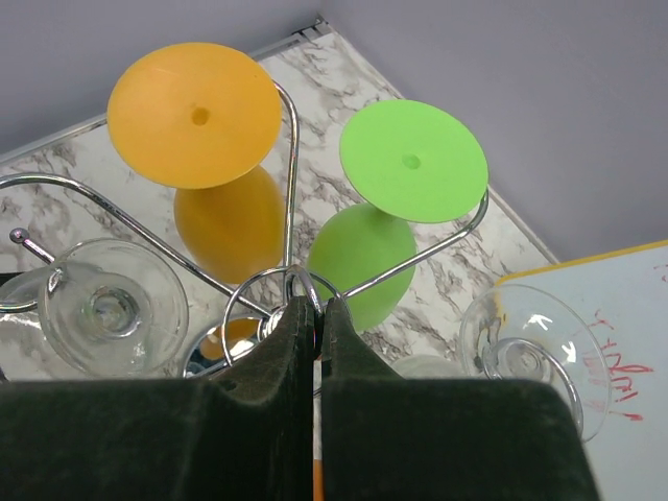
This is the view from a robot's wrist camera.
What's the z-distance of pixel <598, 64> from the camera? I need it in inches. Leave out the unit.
17.8
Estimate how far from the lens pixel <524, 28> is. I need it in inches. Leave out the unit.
19.3
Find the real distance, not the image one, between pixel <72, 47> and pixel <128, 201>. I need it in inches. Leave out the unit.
7.6
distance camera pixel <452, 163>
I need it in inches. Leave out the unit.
8.1
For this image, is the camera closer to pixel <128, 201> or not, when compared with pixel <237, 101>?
no
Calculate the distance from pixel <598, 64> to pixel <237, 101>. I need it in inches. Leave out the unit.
17.7
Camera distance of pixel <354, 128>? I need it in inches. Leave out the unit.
8.0
